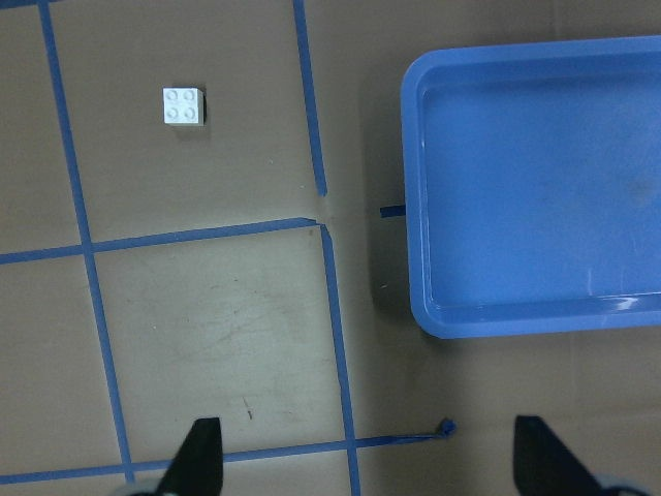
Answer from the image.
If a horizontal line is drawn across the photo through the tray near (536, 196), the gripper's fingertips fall below it.
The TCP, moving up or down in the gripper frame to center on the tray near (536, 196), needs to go 7.6 cm up.
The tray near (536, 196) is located 37.8 cm from the end effector's fingertips.
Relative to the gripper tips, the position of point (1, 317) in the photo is higher.
